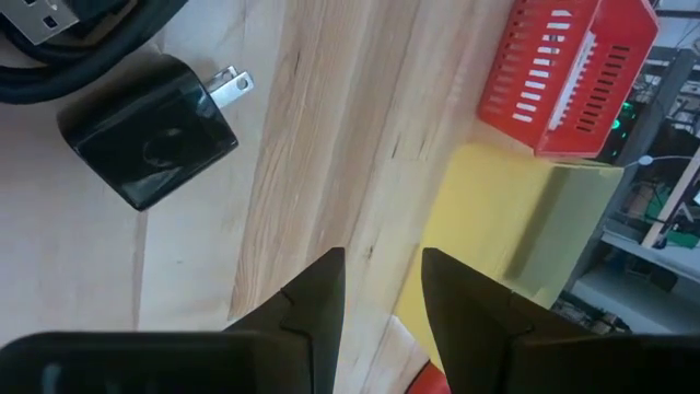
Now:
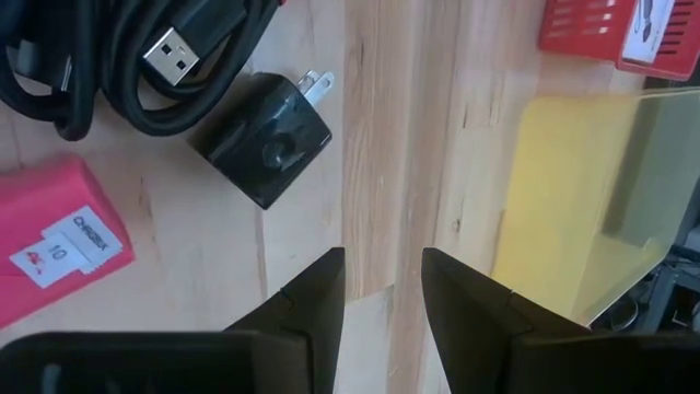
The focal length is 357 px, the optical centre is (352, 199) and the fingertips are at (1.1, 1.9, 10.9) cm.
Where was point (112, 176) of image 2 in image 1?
out of view
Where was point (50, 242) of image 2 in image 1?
out of view
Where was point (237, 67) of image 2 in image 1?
[137, 40]
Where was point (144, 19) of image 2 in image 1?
out of view
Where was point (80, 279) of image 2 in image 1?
out of view
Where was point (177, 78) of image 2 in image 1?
[43, 36]
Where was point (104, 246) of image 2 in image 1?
out of view
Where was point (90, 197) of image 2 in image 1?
out of view
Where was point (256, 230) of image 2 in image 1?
[136, 230]
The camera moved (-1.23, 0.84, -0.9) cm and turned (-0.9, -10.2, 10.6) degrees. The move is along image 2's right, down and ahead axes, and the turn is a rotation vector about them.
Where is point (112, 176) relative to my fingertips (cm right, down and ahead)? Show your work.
In image 1: out of view, so can't triangulate
Depth by eye ≈ 12.3 cm
Right of the camera = (x − centre x) × depth ÷ focal length = (112 − 352) × 12.3 ÷ 357 = -8.3 cm
Down from the camera = (y − centre y) × depth ÷ focal length = (176 − 199) × 12.3 ÷ 357 = -0.8 cm
From the fingertips = (right, down, depth) − fingertips = (-8.3, -0.8, 12.3) − (1.1, 1.9, 10.9) = (-9.4, -2.7, 1.4) cm
Between the fingers? no
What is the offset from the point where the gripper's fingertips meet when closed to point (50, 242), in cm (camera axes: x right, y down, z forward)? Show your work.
In image 1: out of view, so can't triangulate
Depth by eye ≈ 9.0 cm
Right of the camera = (x − centre x) × depth ÷ focal length = (50 − 352) × 9.0 ÷ 357 = -7.6 cm
Down from the camera = (y − centre y) × depth ÷ focal length = (242 − 199) × 9.0 ÷ 357 = 1.1 cm
From the fingertips = (right, down, depth) − fingertips = (-7.6, 1.1, 9.0) − (1.1, 1.9, 10.9) = (-8.7, -0.8, -1.9) cm
Between the fingers? no
